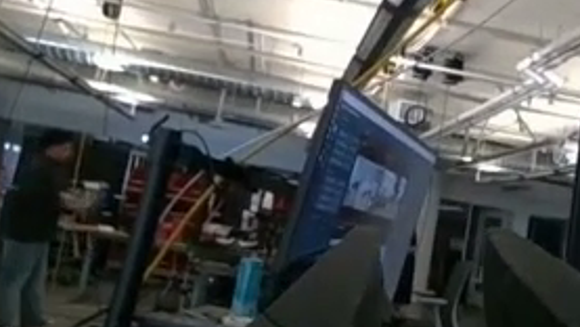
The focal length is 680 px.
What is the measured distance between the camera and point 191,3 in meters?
5.621

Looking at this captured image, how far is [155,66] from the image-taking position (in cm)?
607.6

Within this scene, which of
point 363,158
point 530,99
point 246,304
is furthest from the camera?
point 530,99

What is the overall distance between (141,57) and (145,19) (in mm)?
333

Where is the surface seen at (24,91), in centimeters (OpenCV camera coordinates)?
(-225.3, -62.7, 609.4)

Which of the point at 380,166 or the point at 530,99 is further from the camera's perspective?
the point at 530,99

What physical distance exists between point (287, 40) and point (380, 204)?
4.596 m

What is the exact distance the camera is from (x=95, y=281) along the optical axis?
6454mm

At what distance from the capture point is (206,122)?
20.182 ft

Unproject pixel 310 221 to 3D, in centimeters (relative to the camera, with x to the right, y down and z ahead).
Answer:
(3.9, 9.7, 116.7)

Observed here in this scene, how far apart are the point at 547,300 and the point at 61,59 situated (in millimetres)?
6464

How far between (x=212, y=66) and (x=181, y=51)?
306 millimetres

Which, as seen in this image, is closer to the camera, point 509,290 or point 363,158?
point 509,290

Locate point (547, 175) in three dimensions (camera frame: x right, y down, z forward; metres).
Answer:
(2.244, 0.102, 5.693)

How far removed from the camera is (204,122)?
6151mm

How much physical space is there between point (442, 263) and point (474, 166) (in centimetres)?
88.3

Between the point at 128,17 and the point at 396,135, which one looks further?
the point at 128,17

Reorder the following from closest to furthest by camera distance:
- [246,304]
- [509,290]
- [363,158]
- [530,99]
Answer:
[509,290] < [363,158] < [246,304] < [530,99]

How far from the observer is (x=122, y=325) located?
134.1 cm

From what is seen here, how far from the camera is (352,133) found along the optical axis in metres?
1.208

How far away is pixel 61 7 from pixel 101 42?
436 millimetres

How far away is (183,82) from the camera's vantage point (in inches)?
243.89

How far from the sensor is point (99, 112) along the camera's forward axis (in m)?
6.164
